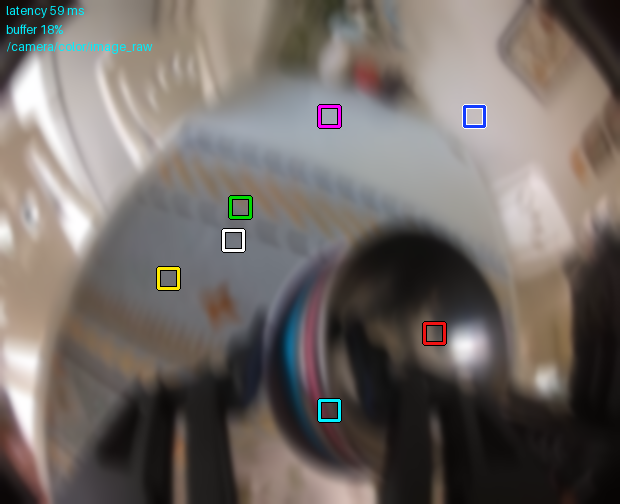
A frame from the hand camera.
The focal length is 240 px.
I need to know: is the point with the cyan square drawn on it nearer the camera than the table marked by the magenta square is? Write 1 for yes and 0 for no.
1

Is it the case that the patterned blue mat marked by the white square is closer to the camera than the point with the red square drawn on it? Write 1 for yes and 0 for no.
0

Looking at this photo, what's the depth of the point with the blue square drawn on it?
Around 60.6 centimeters.

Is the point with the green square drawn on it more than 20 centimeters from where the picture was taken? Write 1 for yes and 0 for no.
1

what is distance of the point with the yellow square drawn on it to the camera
Around 22.0 centimeters.

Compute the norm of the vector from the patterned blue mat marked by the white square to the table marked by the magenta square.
Around 36.8 centimeters.

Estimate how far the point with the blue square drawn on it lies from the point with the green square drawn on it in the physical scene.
Around 90.5 centimeters.

